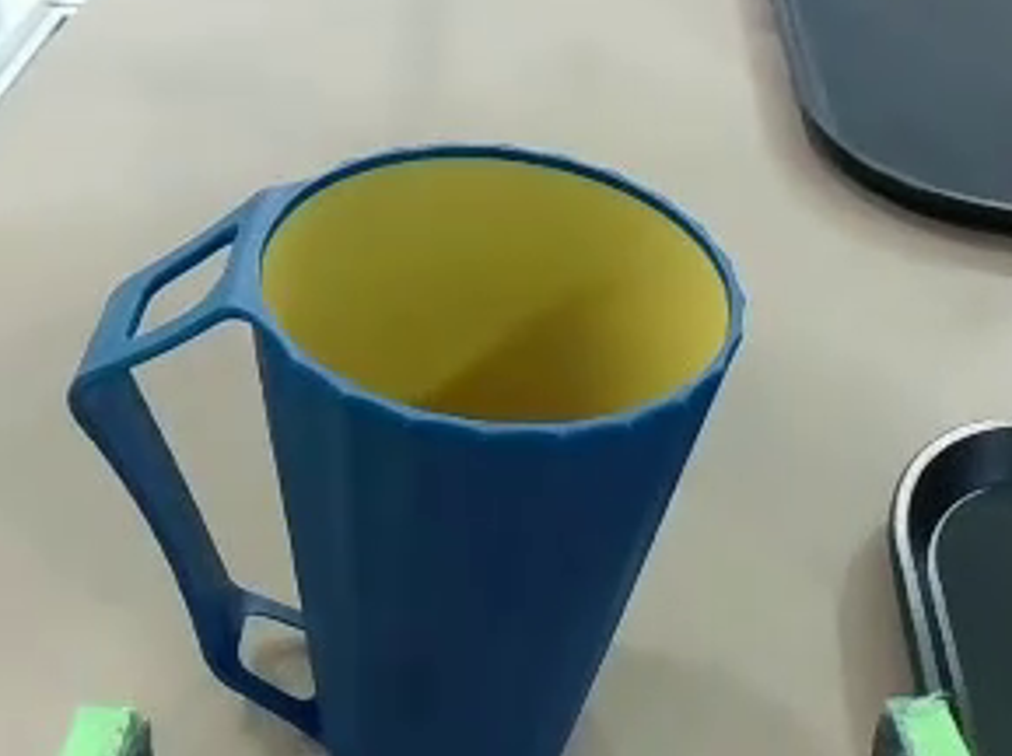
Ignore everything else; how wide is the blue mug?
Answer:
~10.0 cm
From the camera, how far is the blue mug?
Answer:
~24.5 cm
